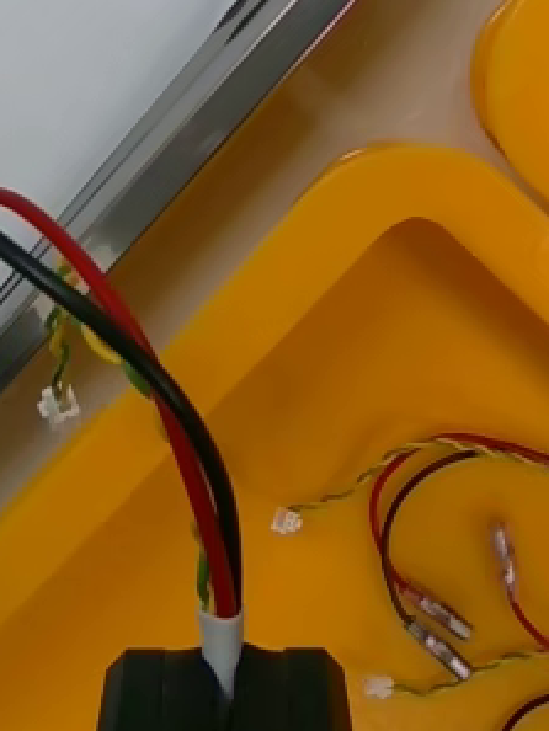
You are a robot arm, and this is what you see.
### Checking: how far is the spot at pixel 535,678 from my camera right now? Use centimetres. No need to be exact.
Depth: 29 cm.

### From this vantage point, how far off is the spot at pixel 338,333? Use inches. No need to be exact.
Estimated at 10 in.

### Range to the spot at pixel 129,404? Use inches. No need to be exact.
Approximately 8 in.

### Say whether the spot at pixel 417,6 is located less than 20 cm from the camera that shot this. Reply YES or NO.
NO

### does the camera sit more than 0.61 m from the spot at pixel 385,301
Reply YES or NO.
NO

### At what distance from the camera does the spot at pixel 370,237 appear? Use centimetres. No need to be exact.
Maybe 19 cm.

